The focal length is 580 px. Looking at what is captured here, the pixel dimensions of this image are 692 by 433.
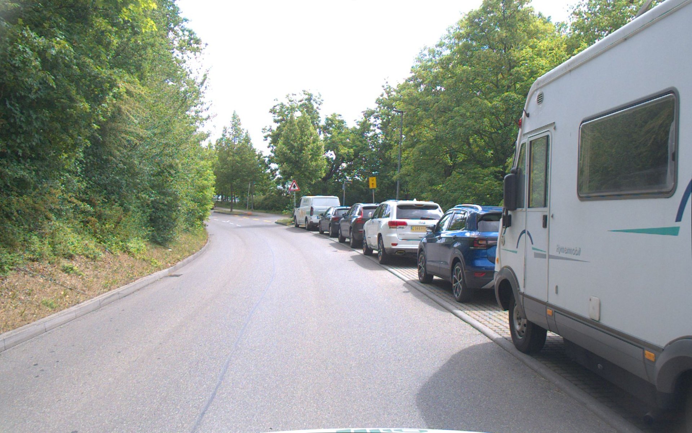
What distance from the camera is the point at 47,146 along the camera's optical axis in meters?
10.2

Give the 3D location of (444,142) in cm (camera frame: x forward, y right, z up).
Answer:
(2747, 439, 317)

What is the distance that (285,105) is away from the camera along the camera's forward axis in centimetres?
6022

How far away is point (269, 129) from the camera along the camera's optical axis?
63894mm

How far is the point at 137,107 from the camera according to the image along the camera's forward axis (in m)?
13.5

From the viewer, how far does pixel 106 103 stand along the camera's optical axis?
1049cm

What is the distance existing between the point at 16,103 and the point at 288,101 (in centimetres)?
5199

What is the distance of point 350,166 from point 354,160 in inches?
27.4

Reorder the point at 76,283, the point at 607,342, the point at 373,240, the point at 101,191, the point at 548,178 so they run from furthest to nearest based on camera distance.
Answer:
1. the point at 373,240
2. the point at 101,191
3. the point at 76,283
4. the point at 548,178
5. the point at 607,342

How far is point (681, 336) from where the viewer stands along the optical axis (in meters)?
3.39

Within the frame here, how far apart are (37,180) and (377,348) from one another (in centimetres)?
699

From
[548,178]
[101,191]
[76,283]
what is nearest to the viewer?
[548,178]

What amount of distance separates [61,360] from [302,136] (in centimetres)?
3633

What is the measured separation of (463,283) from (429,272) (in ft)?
7.95

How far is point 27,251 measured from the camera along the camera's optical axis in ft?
30.9

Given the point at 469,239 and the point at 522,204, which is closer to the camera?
the point at 522,204

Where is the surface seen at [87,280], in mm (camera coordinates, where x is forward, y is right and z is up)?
(10251, -4659, -1134)

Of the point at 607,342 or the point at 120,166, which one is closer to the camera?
the point at 607,342

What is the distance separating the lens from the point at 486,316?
829cm

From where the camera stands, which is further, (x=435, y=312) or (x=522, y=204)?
(x=435, y=312)

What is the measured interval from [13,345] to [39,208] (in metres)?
3.51

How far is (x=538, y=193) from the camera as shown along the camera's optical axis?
580 cm

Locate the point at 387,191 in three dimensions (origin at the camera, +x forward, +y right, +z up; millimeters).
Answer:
(67942, 4159, 2383)
